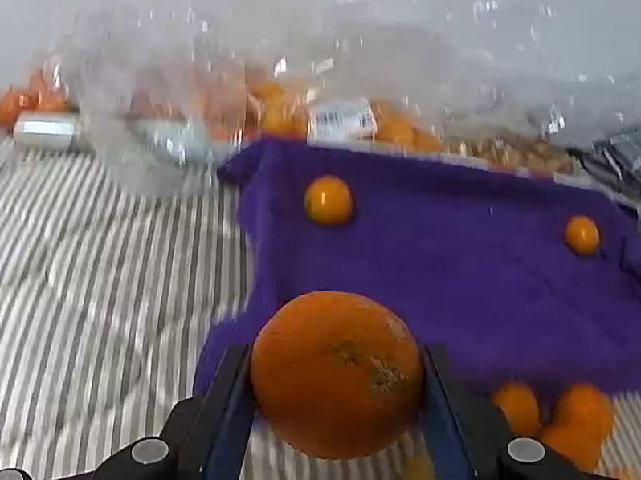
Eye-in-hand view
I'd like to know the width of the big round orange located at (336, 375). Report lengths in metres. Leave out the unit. 0.037
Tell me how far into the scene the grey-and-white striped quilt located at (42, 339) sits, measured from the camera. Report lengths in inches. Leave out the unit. 9.2
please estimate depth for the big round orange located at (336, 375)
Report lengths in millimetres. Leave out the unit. 98
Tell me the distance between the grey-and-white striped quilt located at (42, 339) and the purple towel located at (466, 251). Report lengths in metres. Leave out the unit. 0.295
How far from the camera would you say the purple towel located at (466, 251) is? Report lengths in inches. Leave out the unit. 14.4
